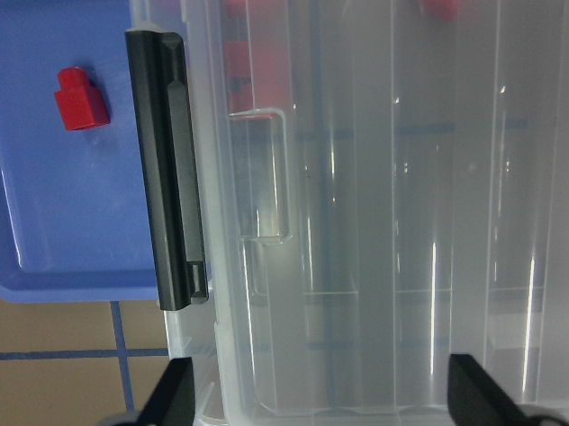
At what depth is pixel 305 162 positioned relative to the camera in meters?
0.43

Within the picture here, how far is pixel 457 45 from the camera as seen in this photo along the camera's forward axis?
0.40 m

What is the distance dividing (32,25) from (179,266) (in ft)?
1.04

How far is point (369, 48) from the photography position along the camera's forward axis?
0.40 metres

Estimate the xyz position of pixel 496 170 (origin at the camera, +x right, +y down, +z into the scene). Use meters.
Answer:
(0.216, -0.044, 0.425)

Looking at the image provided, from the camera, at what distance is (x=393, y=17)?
0.40 meters

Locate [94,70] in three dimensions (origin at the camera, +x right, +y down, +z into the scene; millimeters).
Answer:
(-190, -143, 420)

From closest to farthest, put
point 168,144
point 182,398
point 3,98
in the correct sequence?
point 182,398
point 168,144
point 3,98

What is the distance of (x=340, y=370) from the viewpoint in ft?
1.57

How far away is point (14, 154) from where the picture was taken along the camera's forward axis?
439 mm

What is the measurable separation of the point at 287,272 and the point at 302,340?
83mm

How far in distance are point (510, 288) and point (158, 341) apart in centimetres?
39.6

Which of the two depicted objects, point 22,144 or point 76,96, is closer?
point 76,96

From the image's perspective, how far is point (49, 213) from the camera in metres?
0.45

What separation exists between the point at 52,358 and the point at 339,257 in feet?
1.17

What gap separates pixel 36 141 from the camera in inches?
17.16

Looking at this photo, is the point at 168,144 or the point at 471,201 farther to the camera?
the point at 471,201

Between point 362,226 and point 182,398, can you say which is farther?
point 362,226

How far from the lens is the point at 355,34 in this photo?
40.1 centimetres

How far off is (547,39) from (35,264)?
0.58m

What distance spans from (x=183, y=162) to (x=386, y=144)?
0.766ft

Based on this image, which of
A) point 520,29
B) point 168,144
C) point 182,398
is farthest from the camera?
point 520,29

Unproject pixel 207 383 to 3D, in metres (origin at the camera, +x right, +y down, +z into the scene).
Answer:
(-0.061, 0.134, 0.328)
